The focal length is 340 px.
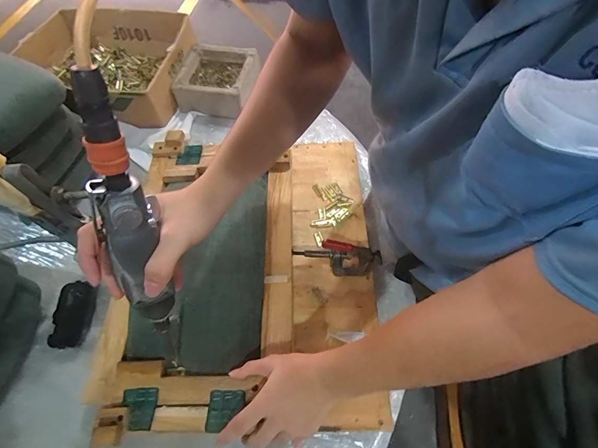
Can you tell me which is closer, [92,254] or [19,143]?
[92,254]

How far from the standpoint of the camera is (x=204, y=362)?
1.550 feet

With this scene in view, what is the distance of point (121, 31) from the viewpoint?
865 mm

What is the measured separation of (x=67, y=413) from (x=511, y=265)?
2.054ft

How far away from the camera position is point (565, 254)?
210 millimetres

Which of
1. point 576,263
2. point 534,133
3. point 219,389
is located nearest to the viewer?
point 534,133

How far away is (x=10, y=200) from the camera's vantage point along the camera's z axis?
0.389m

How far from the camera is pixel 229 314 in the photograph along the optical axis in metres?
0.505

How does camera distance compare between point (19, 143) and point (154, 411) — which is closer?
point (154, 411)

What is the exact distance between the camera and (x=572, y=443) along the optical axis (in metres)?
0.676

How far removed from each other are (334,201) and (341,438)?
0.391m

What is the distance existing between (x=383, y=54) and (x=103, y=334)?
1.716 ft

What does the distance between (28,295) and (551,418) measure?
1041 millimetres

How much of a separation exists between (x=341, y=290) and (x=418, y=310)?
0.248 metres

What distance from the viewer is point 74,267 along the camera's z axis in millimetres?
644

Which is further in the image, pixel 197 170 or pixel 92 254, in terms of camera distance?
pixel 197 170

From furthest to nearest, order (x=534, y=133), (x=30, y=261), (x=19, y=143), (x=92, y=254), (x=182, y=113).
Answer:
(x=182, y=113), (x=30, y=261), (x=19, y=143), (x=92, y=254), (x=534, y=133)

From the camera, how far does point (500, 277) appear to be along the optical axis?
266mm

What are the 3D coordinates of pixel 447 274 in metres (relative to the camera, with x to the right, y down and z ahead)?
(0.188, 0.064, 0.430)

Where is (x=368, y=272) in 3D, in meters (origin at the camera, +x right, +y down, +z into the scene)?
(0.118, 0.083, 0.580)

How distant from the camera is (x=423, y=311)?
319 millimetres

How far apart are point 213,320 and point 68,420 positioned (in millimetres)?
268

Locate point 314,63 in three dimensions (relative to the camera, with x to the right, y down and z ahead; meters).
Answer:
(0.018, -0.186, 0.391)
